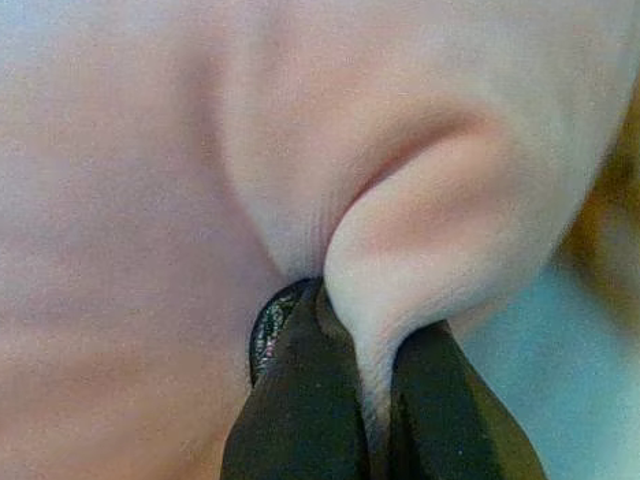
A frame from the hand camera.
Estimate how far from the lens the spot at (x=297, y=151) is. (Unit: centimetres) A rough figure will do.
roughly 9 centimeters
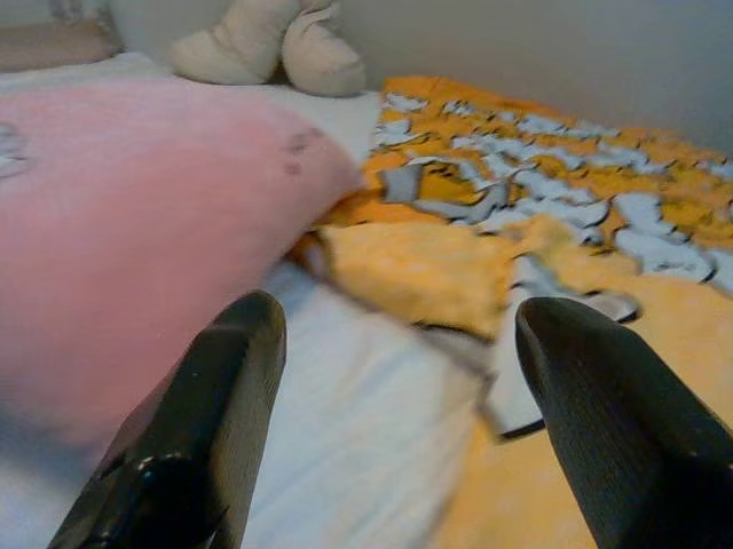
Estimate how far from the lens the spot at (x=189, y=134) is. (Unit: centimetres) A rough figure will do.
roughly 34 centimeters
